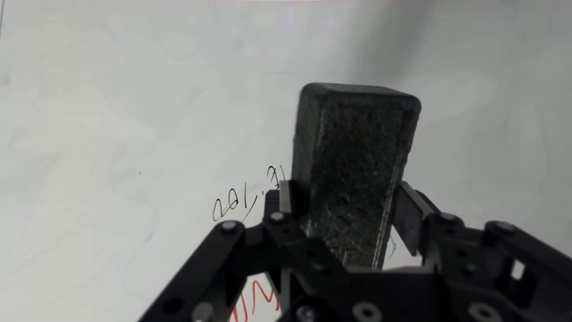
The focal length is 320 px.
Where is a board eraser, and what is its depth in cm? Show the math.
Position in the image: (356, 120)
Opposite edges: (292, 158), (397, 184)
Size in pixels = sqrt((397 - 292)^2 + (184 - 158)^2) = 108 px
Actual size: about 5.2 cm
Distance from the camera = focal length * actual size / size in pixels = 320 * 5.2 / 108 = 15.4 cm
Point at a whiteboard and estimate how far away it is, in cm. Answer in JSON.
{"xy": [152, 85], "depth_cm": 41.9}
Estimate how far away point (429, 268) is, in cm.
11.8
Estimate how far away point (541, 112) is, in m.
0.434
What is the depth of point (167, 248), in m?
0.377
